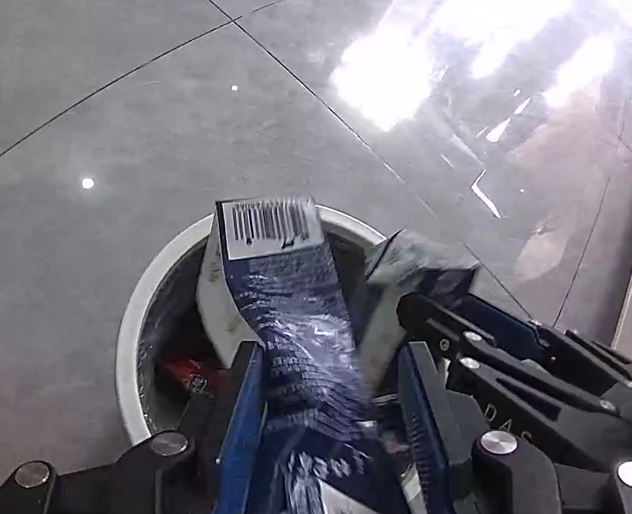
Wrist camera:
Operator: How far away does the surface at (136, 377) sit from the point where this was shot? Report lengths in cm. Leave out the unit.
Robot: 26.3
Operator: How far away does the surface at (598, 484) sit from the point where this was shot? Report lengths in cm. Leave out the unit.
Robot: 6.5
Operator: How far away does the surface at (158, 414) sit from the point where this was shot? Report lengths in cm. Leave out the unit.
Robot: 31.4
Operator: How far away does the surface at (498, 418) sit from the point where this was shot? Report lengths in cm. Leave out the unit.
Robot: 13.1
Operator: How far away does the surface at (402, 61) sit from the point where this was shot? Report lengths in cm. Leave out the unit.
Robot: 85.4
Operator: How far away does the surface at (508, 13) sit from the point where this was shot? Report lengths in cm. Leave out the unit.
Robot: 113.5
